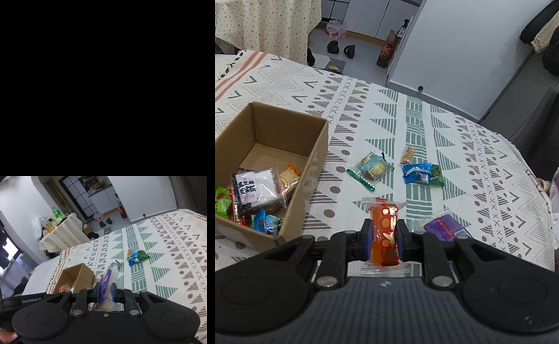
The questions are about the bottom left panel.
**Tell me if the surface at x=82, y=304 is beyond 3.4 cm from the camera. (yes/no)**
yes

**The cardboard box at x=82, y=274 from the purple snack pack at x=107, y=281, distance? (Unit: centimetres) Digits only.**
26.4

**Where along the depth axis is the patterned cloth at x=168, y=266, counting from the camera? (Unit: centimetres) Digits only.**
30.0

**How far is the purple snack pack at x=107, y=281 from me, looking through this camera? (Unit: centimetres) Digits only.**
13.5

